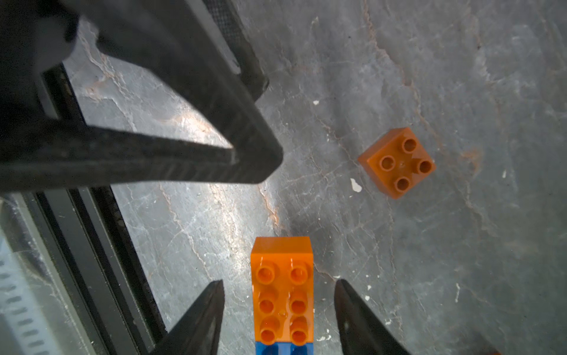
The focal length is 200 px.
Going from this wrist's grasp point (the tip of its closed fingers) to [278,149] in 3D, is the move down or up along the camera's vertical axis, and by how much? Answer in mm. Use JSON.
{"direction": "up", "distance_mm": 59}

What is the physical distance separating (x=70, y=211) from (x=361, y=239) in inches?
9.36

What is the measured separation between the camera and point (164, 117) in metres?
0.150

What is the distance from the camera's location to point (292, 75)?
14.0 centimetres

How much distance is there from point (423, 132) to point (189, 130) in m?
0.171

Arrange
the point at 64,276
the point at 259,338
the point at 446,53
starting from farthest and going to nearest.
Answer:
the point at 64,276 → the point at 446,53 → the point at 259,338

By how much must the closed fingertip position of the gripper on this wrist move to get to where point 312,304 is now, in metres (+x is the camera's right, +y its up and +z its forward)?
(0.017, -0.011, 0.007)

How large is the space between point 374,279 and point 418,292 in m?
0.037

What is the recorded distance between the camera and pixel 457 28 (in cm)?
13.0

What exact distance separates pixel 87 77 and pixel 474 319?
1.149 ft

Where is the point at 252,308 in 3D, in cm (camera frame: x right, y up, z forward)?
(-2.2, -10.5, 17.0)

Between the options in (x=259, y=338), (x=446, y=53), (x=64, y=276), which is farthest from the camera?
(x=64, y=276)

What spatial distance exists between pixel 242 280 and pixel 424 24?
0.219 metres

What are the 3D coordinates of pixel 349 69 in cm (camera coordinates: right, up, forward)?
(4.9, 6.9, 13.7)

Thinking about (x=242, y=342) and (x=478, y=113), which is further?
(x=242, y=342)

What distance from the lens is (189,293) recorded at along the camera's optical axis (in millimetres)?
171

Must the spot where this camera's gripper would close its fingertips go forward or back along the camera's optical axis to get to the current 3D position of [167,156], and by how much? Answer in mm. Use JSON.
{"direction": "back", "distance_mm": 42}

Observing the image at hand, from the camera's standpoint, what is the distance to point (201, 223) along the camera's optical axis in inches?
6.34

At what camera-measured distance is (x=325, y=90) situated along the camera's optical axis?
0.140 metres

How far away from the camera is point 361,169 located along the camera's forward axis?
0.147m

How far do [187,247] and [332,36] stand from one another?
18.4 cm

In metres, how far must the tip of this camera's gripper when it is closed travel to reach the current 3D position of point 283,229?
0.064

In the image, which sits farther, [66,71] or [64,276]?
[64,276]

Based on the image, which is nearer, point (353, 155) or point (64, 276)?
point (353, 155)

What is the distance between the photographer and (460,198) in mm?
147

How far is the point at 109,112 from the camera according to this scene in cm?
15.2

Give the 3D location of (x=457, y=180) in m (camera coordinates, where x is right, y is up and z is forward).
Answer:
(0.131, -0.003, 0.145)
